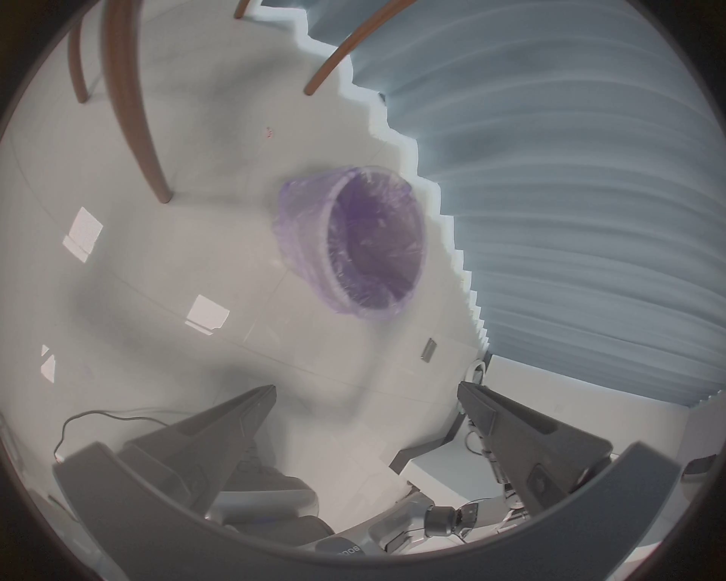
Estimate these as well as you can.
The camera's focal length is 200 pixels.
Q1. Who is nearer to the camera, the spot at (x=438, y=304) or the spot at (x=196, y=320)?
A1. the spot at (x=196, y=320)

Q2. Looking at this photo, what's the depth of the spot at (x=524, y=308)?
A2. 96.8 cm

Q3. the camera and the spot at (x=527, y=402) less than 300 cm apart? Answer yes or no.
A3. yes

